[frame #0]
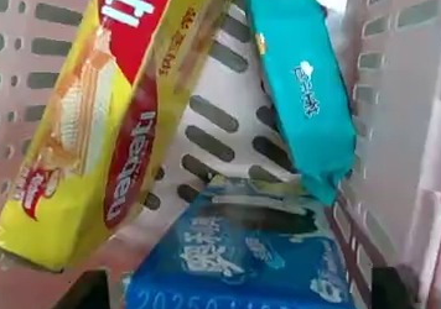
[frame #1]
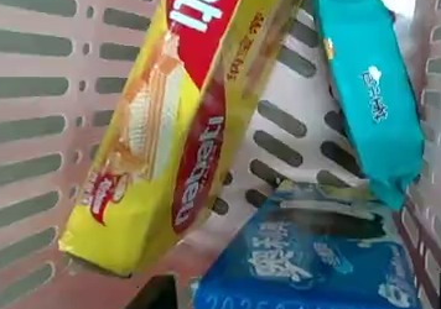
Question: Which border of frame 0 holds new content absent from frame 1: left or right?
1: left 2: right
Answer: 2

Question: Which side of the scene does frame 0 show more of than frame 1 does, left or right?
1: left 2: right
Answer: 2

